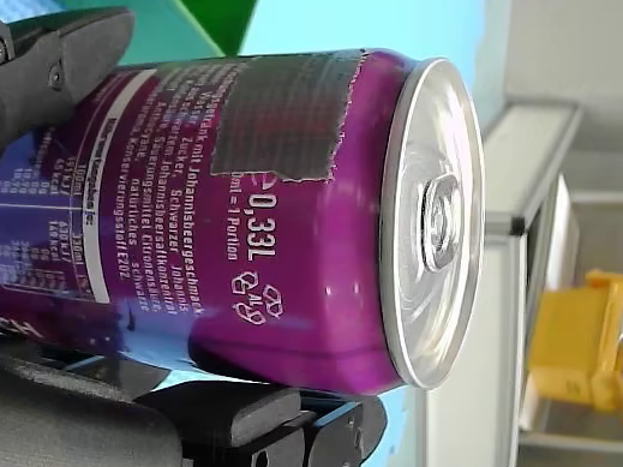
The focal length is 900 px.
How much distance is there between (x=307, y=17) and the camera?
1.201 feet

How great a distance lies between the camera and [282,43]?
14.17 inches

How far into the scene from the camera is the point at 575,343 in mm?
1270

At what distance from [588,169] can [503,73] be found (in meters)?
0.220

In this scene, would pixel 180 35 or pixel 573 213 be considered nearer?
pixel 180 35

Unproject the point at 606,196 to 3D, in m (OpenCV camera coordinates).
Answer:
(0.491, -0.055, 1.351)

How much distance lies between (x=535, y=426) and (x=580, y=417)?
0.082 m

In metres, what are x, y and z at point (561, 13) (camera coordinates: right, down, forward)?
(0.437, -0.373, 1.395)

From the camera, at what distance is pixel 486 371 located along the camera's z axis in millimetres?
1198

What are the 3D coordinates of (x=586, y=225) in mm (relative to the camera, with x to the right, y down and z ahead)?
(466, -8, 1394)

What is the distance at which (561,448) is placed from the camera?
1.325 meters

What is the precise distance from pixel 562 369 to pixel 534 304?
118 mm

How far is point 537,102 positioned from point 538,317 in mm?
366

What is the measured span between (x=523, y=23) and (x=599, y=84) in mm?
175

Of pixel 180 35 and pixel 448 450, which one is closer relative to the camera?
pixel 180 35

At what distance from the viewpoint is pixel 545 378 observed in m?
1.307

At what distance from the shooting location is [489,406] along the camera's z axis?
1215 mm

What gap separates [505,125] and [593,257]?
0.278 m

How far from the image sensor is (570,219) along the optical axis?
1367 millimetres

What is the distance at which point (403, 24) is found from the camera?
45.4 cm
